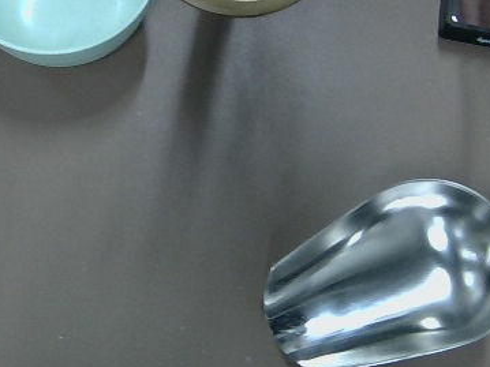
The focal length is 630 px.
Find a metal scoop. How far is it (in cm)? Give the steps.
Pixel: (415, 273)
Opposite edges: (428, 180), (462, 344)
Apparent size = sqrt((462 - 428)**2 + (344 - 180)**2) = 167 px
Actual size ~ 9.7 cm
Distance from the camera = focal length * actual size / apparent size = 630 * 9.7 / 167 = 36.6 cm
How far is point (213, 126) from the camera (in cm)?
43.8
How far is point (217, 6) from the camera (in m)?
0.462
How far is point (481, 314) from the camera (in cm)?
36.7
